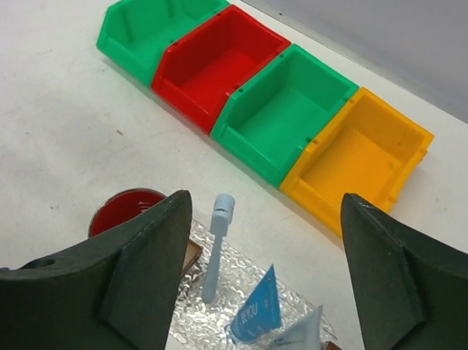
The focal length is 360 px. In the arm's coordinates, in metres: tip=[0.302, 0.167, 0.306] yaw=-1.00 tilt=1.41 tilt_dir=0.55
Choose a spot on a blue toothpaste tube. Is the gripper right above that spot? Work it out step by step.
Blue toothpaste tube: at (258, 317)
Where the gripper would land: (240, 308)
Gap right in the image ≈ 0.012 m
Gap up in the image ≈ -0.024 m
Image right, in the arm's axes = (cos(yaw), sin(yaw)) = (cos(-1.00), sin(-1.00)) = (0.540, -0.841)
Image up, in the arm's axes = (-sin(yaw), cos(yaw)) = (0.841, 0.540)
Move = gap right × image right + gap up × image up = 0.012 × (0.540, -0.841) + (-0.024) × (0.841, 0.540) = (-0.014, -0.023) m
New position = tip + move = (0.302, 0.167) + (-0.014, -0.023) = (0.288, 0.144) m
Distance to move = √((-0.014)² + (-0.023)²) = 0.027 m
Lined up (within 0.02 m)? 0.027 ≥ 0.02, so no
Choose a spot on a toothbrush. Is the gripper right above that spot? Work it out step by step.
Toothbrush: at (222, 215)
Where the gripper would land: (240, 308)
Gap right in the image ≈ -0.021 m
Gap up in the image ≈ 0.039 m
Image right, in the arm's axes = (cos(yaw), sin(yaw)) = (cos(-1.00), sin(-1.00)) = (0.540, -0.841)
Image up, in the arm's axes = (-sin(yaw), cos(yaw)) = (0.841, 0.540)
Move = gap right × image right + gap up × image up = -0.021 × (0.540, -0.841) + 0.039 × (0.841, 0.540) = (0.021, 0.039) m
New position = tip + move = (0.302, 0.167) + (0.021, 0.039) = (0.323, 0.206) m
Distance to move = √(0.021² + 0.039²) = 0.044 m
Lined up (within 0.02 m)? 0.044 ≥ 0.02, so no
